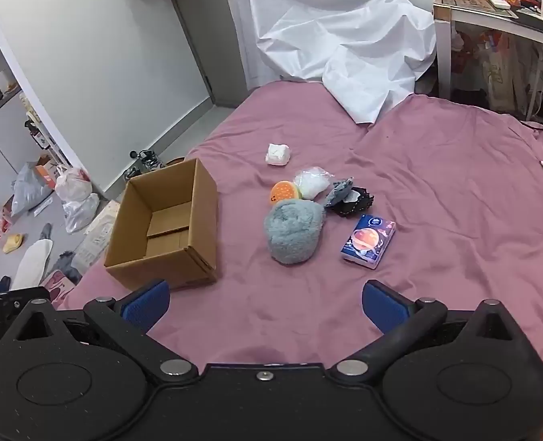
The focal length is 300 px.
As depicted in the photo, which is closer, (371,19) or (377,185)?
(377,185)

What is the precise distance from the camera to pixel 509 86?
646 mm

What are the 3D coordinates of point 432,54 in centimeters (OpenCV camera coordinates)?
(42.1, -42.4, 61.0)

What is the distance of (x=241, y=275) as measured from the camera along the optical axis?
44.1 centimetres

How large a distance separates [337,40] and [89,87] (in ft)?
3.741

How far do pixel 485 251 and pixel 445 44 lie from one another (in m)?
0.524

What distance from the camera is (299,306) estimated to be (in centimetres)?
37.9

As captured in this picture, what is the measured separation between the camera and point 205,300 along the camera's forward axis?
43.1 cm

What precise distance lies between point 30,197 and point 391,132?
7.199 ft

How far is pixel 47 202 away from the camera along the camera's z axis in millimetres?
1632

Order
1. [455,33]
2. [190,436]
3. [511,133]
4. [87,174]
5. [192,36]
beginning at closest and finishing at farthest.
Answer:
[190,436]
[511,133]
[455,33]
[87,174]
[192,36]

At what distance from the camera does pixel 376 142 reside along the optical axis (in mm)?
536

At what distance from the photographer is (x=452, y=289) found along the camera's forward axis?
324 millimetres

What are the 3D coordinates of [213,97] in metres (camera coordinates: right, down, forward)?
(-0.368, -0.783, 1.790)

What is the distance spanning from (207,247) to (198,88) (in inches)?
61.85

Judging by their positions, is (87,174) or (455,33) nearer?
(455,33)

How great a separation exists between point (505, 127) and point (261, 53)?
67.5 cm

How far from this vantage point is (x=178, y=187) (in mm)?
539

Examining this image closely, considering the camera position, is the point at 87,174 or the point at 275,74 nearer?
the point at 275,74

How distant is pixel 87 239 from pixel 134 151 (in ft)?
1.775

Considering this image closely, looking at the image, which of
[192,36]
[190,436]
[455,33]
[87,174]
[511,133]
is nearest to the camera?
[190,436]

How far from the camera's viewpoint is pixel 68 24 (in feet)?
2.978

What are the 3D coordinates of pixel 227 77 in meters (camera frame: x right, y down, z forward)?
(-0.253, -0.825, 1.592)
